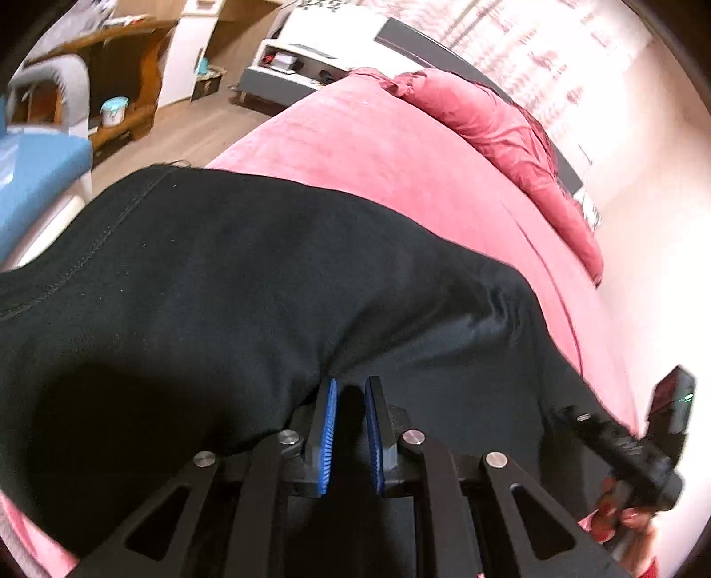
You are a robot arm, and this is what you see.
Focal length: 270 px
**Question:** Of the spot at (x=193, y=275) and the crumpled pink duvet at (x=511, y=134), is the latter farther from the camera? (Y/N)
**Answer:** Y

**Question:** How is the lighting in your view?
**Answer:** The room is brightly lit, with the wall on the right looking especially pale.

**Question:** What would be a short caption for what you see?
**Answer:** Black garment on a pink bed

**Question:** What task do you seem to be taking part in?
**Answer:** Folding or arranging clothing

